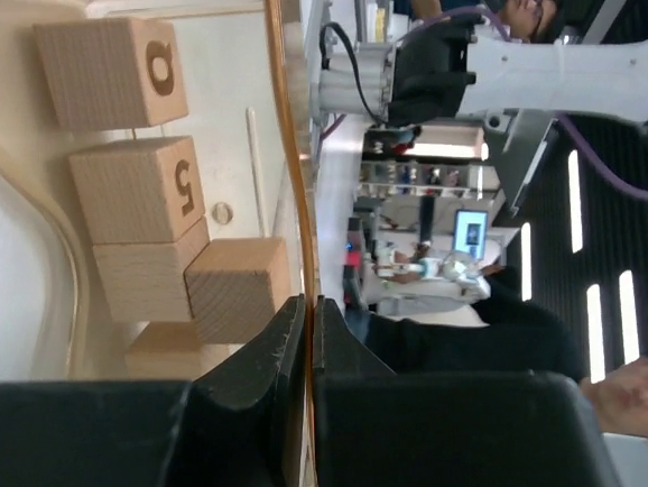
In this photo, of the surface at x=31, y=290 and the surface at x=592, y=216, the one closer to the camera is the surface at x=31, y=290.
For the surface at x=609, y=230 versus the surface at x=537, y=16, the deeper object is the surface at x=609, y=230.
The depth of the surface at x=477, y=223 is 2.9 m.
